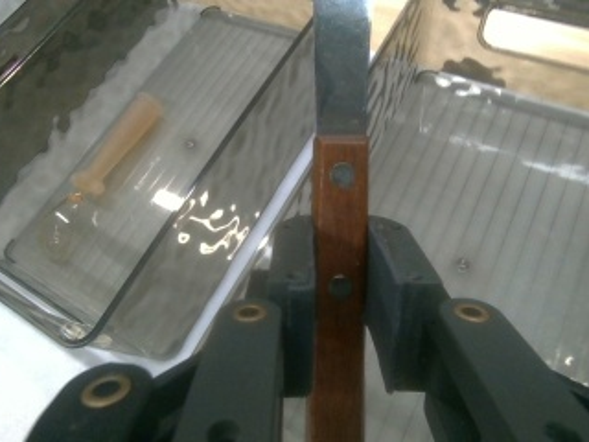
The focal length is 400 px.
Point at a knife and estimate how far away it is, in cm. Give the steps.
Position in the image: (343, 23)
Edge pixels: (314, 220), (368, 221)
Apparent size = √((368 − 314)² + (221 − 220)²) = 54 px
True size ≈ 1.1 cm
Depth = focal length × true size / apparent size = 400 × 1.1 / 54 = 8.1 cm
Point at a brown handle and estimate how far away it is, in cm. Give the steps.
Position in the image: (142, 115)
Edge pixels: (82, 191), (155, 100)
Apparent size = √((155 − 82)² + (191 − 100)²) = 117 px
True size ≈ 8.1 cm
Depth = focal length × true size / apparent size = 400 × 8.1 / 117 = 27.7 cm
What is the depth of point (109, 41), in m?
0.278
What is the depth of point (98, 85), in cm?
28.4
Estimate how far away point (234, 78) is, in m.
0.304
